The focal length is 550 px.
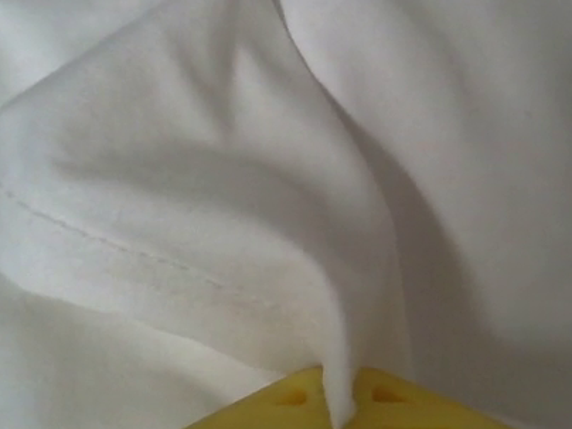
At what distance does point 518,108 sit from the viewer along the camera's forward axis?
0.111 metres

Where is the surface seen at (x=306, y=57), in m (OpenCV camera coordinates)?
(0.004, -0.033, 0.115)

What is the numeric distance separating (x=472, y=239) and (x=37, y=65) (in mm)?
97

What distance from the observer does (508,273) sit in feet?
0.368

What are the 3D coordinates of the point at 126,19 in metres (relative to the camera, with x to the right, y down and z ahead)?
(-0.032, -0.040, 0.113)

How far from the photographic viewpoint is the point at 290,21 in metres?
0.115

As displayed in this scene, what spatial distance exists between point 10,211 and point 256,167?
0.044 meters

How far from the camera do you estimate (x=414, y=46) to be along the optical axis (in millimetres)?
111

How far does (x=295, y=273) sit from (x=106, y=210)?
3.4 centimetres

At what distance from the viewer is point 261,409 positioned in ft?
0.256

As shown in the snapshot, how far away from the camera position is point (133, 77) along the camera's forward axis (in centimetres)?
10.4

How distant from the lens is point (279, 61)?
11.3cm

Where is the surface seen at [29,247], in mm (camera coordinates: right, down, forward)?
(-45, 6, 101)

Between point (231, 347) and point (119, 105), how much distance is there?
0.048 metres

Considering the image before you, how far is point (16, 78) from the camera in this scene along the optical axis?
0.117 m

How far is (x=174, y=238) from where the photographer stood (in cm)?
9.4

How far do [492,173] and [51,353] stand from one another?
0.094m
